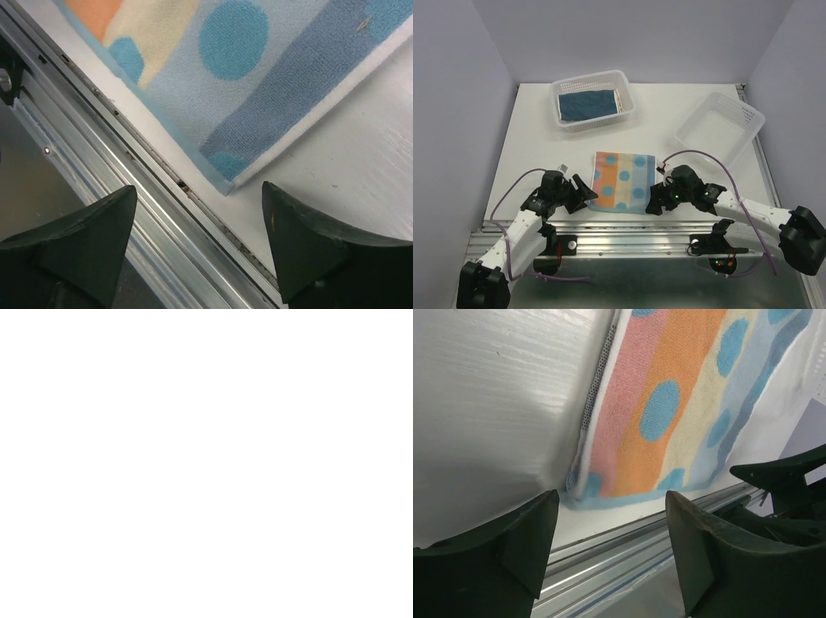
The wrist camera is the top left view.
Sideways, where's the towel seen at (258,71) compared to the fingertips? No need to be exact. 36 mm to the right.
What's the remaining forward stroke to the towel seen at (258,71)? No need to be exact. 55 mm.
